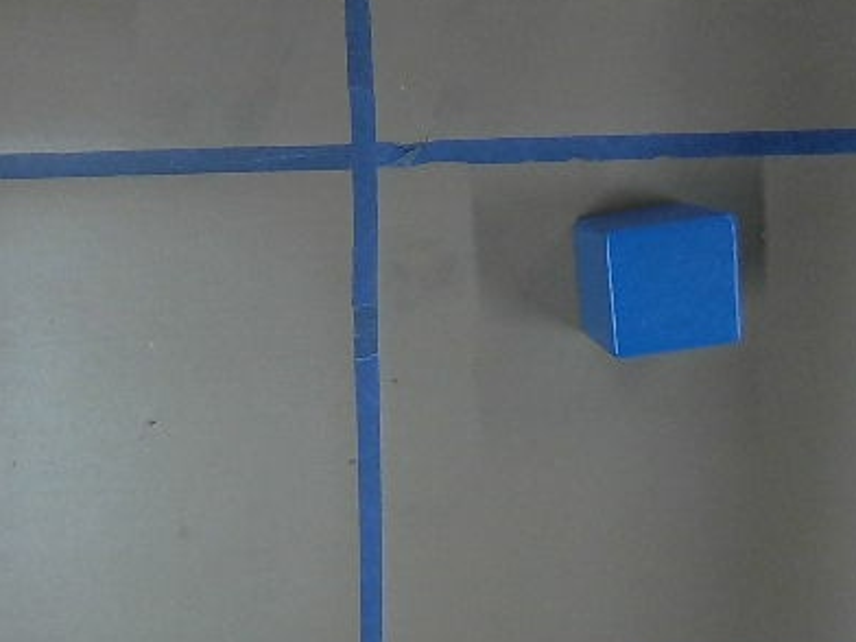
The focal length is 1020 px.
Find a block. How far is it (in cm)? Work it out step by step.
Pixel: (658, 267)
Edge pixels: (580, 287), (736, 272)
Size in pixels = sqrt((736 - 580)^2 + (287 - 272)^2) = 157 px
Physical size: about 6.1 cm
Distance from the camera = focal length * physical size / size in pixels = 1020 * 6.1 / 157 = 39.6 cm
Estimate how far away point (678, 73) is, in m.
0.409
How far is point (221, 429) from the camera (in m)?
0.440
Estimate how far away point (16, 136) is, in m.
0.407
